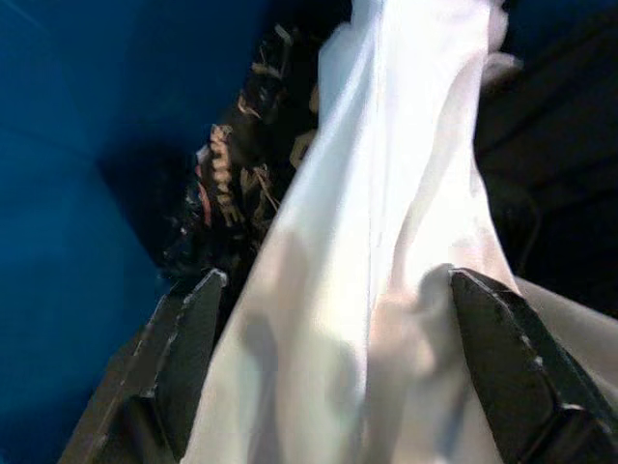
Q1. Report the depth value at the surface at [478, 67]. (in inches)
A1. 5.3 inches

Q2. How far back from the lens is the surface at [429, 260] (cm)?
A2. 11.4 centimetres

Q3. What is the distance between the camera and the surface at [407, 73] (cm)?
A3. 11.4 centimetres

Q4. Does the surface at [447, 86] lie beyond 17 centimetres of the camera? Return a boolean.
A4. false

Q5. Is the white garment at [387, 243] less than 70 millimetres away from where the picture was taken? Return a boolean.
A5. false

